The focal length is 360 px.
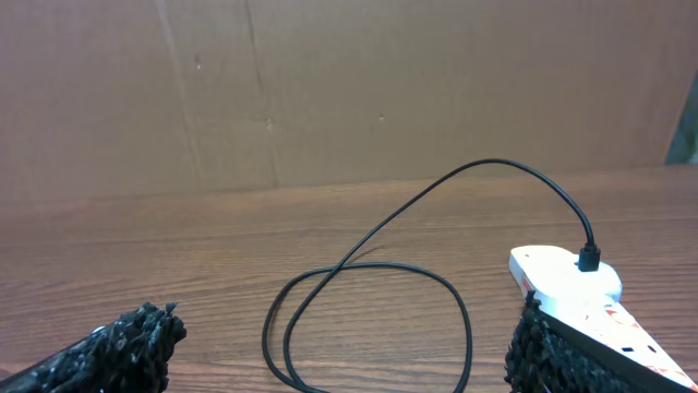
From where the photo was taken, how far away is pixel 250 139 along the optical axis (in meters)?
0.619

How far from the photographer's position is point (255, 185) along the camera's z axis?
0.654 m

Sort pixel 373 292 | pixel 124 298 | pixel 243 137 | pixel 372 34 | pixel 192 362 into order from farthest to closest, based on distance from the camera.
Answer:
pixel 243 137 > pixel 372 34 > pixel 124 298 > pixel 373 292 > pixel 192 362

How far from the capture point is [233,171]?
646 millimetres

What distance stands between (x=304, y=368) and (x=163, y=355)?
235 millimetres

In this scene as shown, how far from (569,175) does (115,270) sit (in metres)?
0.701

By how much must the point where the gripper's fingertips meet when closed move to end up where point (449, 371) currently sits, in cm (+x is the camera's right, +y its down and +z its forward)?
(8.4, 10.8, 19.0)

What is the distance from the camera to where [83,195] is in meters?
0.689

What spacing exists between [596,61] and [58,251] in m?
0.850

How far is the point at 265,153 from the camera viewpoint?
628 mm

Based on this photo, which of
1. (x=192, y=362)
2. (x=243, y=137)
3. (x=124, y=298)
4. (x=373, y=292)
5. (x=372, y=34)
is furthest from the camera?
(x=243, y=137)

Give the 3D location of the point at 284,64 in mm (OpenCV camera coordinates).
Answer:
(-98, -207, 564)

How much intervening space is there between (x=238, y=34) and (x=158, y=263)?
0.360 metres

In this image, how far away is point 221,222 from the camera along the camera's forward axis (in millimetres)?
550

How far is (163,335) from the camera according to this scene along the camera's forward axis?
8.9 centimetres

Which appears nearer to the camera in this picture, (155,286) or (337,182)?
(155,286)

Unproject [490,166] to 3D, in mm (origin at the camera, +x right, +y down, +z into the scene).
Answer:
(250, -49, 611)

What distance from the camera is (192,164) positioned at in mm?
645

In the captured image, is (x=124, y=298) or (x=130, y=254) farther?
(x=130, y=254)

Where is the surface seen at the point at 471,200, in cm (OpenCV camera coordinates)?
(19.3, 0.8, 54.1)

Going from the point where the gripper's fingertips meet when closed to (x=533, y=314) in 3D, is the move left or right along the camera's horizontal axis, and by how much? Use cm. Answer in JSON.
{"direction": "right", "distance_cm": 4.7}

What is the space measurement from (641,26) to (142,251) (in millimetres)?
783

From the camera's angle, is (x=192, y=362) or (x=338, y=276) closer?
(x=192, y=362)

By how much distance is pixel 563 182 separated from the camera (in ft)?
1.859

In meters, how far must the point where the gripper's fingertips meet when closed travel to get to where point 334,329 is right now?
0.258

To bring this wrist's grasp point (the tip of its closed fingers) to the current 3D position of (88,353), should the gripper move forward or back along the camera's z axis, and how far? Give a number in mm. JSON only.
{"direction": "back", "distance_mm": 28}

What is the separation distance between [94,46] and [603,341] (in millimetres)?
765
